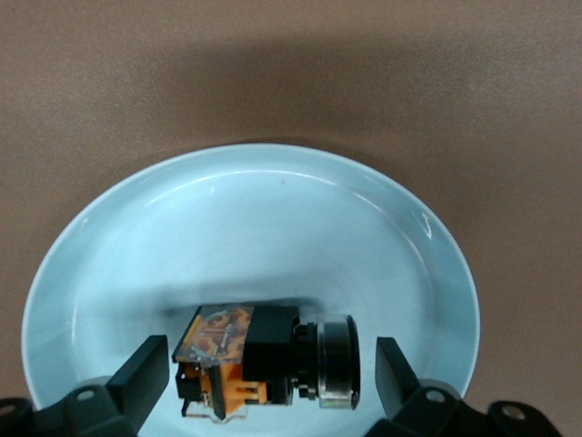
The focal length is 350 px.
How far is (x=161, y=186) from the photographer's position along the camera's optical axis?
5.06 inches

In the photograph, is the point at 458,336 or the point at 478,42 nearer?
the point at 478,42

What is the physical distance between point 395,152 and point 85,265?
0.426ft

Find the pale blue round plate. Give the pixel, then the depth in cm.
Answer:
(273,209), 13.8 cm

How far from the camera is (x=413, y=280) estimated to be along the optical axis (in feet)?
0.503

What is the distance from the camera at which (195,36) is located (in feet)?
0.403

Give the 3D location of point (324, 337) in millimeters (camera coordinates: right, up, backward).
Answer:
(11, -43, -133)

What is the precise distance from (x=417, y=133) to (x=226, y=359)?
11.2 cm

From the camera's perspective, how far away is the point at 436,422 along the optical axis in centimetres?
9.2

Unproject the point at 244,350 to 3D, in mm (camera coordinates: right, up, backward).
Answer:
(-18, -46, -128)

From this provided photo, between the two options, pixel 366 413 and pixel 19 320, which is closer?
pixel 19 320

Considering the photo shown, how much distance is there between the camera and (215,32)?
123mm

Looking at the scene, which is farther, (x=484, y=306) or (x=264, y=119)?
(x=484, y=306)

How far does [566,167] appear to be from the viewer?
0.150m

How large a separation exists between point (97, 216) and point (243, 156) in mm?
58

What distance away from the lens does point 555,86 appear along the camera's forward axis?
13.9 cm

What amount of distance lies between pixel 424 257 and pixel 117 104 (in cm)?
13.4

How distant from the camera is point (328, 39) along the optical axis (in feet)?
0.416

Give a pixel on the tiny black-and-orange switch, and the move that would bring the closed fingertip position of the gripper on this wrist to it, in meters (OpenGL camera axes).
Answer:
(264,365), offset (0.000, 0.011, 0.039)
